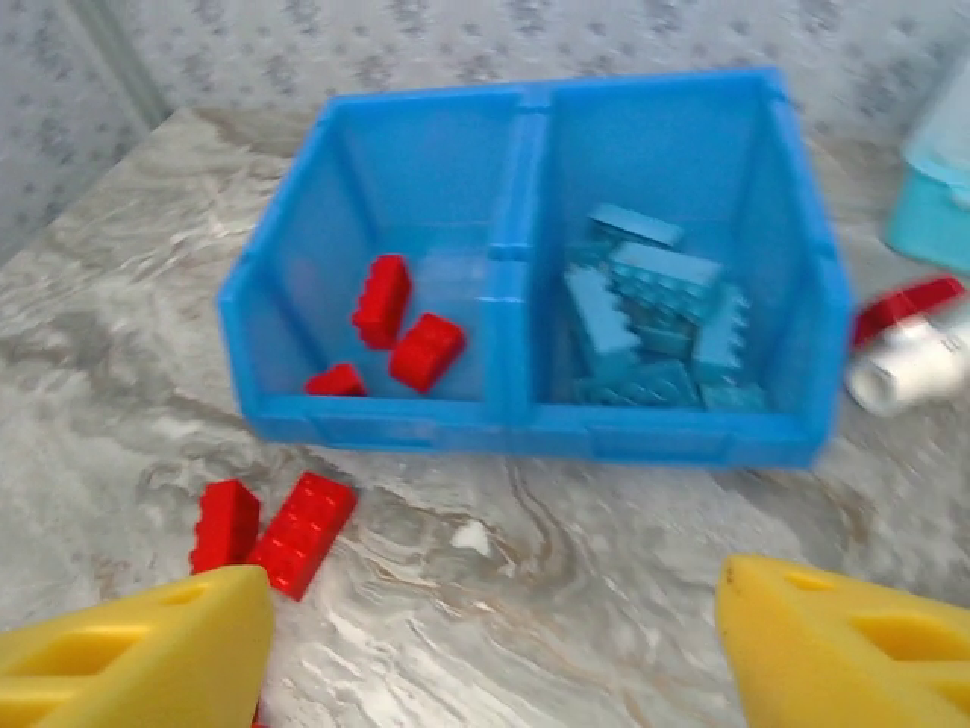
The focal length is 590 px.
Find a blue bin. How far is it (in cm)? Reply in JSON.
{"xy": [473, 182], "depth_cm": 45.4}
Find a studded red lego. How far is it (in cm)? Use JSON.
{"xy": [382, 304], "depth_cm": 40.0}
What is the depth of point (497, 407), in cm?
29.9
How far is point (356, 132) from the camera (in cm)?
43.0
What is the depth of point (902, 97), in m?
0.471
